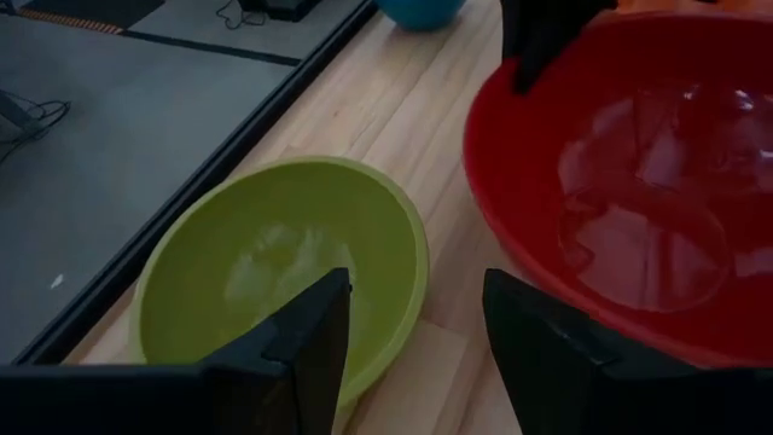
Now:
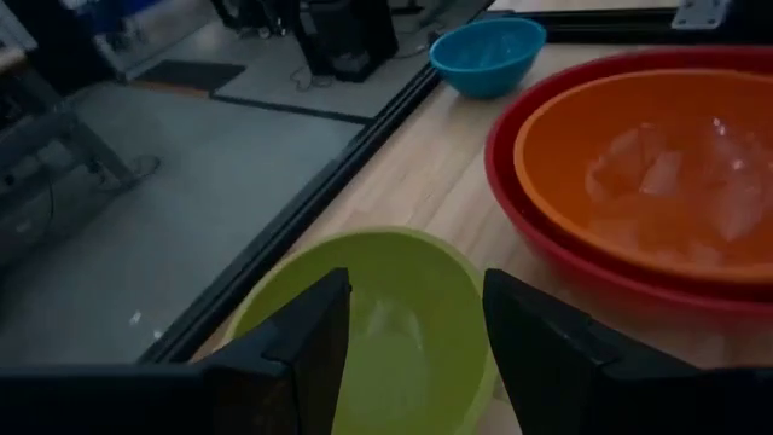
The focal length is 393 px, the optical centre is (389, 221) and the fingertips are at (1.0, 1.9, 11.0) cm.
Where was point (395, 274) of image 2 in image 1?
[328, 205]
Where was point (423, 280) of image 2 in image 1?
[356, 210]
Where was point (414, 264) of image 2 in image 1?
[348, 192]
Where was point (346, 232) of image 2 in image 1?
[281, 162]
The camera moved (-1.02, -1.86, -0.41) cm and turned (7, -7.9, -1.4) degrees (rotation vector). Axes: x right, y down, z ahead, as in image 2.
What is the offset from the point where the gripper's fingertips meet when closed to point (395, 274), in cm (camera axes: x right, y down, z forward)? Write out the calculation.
Match in image 1: (328, 205)
Lens distortion: small
Corrected for the turn = (328, 205) rotated by (-7, 7.9, 1.4) degrees = (382, 252)
Disparity in y = 252 - 274 = -22 px
Pixels from centre = 252 - 221 = 31 px
Depth = (focal length · move down - pixels from centre · move ahead) / disparity = (393 · (-1.86) - 31 · (-0.41)) / (-22) = (-730.98 - (-12.71)) / (-22) = -718.27 / (-22) = 32.6 cm
Right of the camera = (x - centre x) · depth / focal length = (395 - 389) · 32.6 / 393 = 0.5 cm
Down from the camera = (y - centre y) · depth / focal length = (274 - 221) · 32.6 / 393 = 4.4 cm
From the fingertips = (right, down, depth) - fingertips = (0.5, 4.4, 32.6) - (1.0, 1.9, 11.0) = (-0.5, 2.5, 21.6) cm
If I closed now, would that point be between the fingertips? no
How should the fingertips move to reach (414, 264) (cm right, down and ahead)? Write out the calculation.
Match in image 1: (348, 192)
Lens distortion: small
Corrected for the turn = (348, 192) rotated by (-7, 7.9, 1.4) degrees = (403, 240)
Disparity in y = 240 - 264 = -24 px
Pixels from centre = 240 - 221 = 19 px
Depth = (focal length · move down - pixels from centre · move ahead) / disparity = (393 · (-1.86) - 19 · (-0.41)) / (-24) = (-730.98 - (-7.79)) / (-24) = -723.19 / (-24) = 30.1 cm
Right of the camera = (x - centre x) · depth / focal length = (414 - 389) · 30.1 / 393 = 1.9 cm
Down from the camera = (y - centre y) · depth / focal length = (264 - 221) · 30.1 / 393 = 3.3 cm
From the fingertips = (right, down, depth) - fingertips = (1.9, 3.3, 30.1) - (1.0, 1.9, 11.0) = (0.9, 1.4, 19.1) cm
If I closed now, would that point be between the fingertips? no
